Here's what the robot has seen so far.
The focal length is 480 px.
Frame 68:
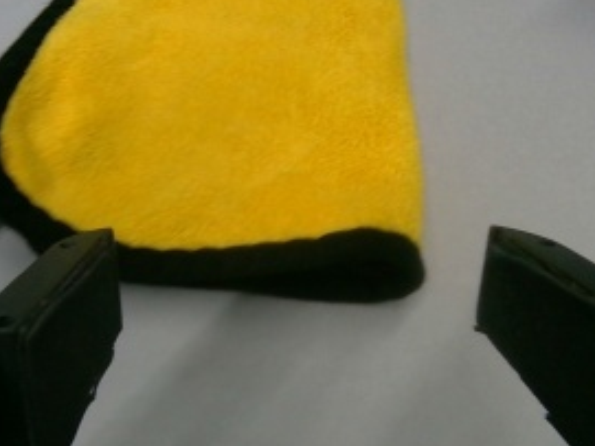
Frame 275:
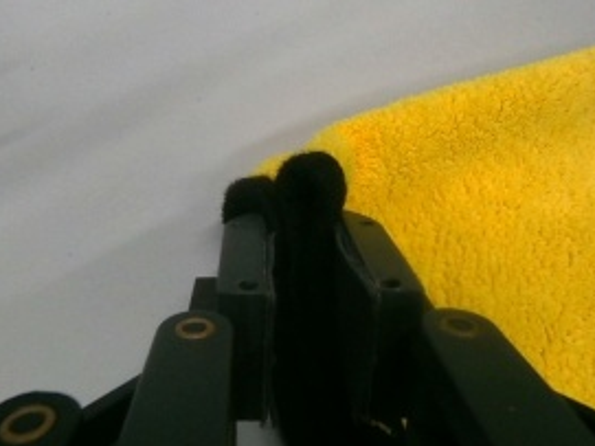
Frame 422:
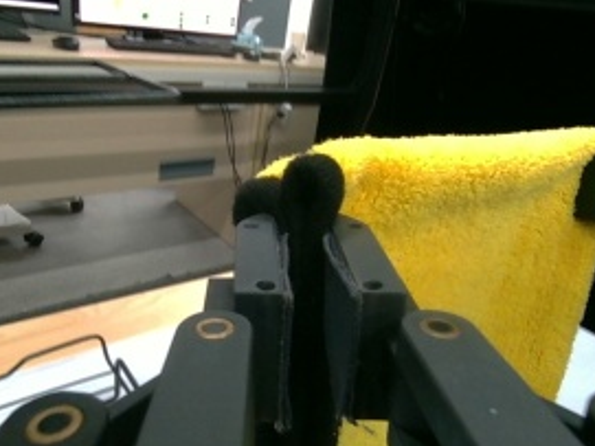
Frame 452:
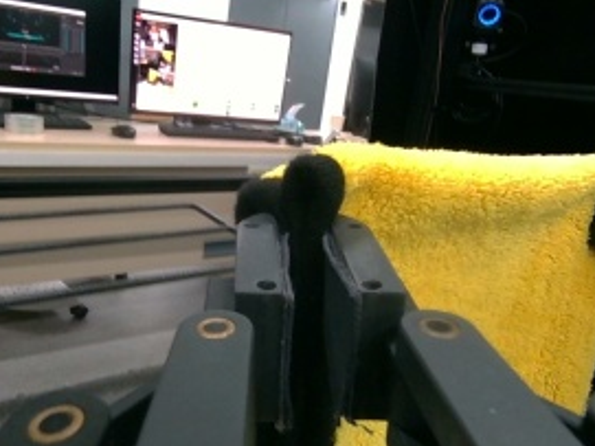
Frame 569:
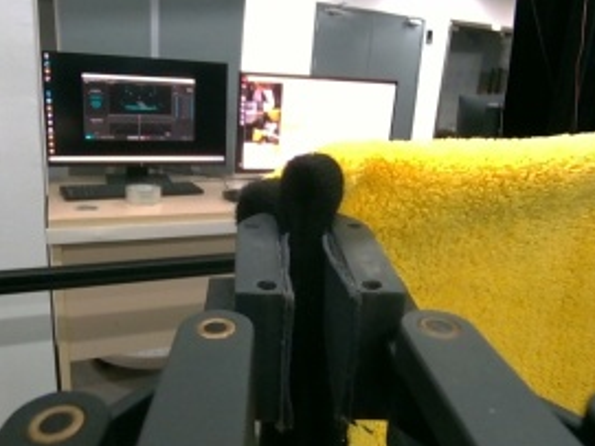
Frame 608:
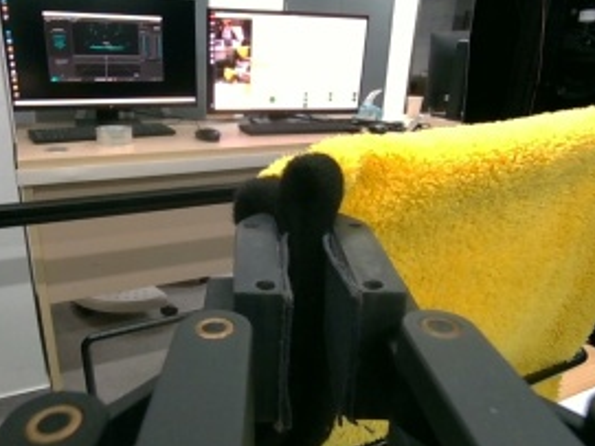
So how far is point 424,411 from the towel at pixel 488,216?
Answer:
About 105 millimeters
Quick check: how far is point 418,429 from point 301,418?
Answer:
About 33 millimeters
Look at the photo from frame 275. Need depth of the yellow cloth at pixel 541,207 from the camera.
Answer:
About 131 millimeters
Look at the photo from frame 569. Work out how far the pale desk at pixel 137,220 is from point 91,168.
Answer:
About 502 millimeters
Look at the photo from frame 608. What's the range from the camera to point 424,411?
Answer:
About 63 millimeters
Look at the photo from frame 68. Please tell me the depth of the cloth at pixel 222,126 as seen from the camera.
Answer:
About 168 millimeters
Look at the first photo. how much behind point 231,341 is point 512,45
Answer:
About 88 millimeters
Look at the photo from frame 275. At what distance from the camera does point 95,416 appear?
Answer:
About 59 millimeters
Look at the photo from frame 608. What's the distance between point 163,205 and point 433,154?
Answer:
About 927 millimeters
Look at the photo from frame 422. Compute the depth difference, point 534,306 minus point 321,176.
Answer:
About 88 millimeters
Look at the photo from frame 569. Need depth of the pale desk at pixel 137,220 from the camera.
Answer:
About 1219 millimeters
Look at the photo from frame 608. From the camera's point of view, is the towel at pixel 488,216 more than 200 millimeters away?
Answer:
No
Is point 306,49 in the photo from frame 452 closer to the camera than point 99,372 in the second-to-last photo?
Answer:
No
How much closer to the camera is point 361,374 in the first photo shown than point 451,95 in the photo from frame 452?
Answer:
1393 millimeters
